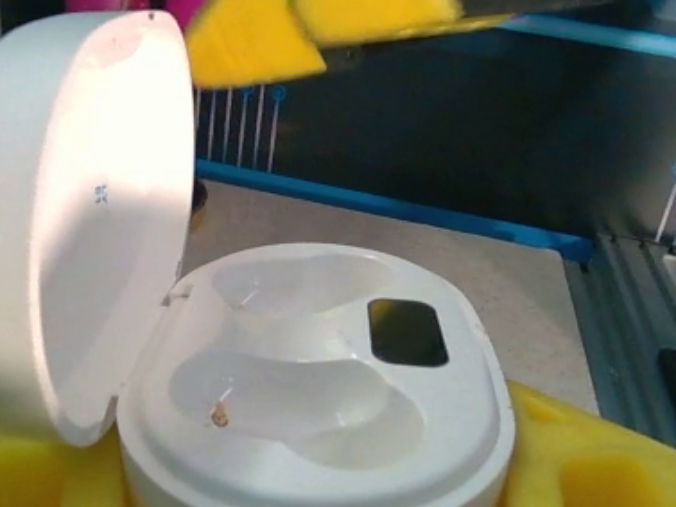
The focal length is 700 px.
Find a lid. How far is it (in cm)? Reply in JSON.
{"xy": [101, 210], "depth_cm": 8.4}
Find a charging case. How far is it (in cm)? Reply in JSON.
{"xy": [303, 398], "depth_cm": 6.8}
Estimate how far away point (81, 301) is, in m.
0.076
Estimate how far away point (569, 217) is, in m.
0.749
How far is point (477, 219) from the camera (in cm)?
76.7
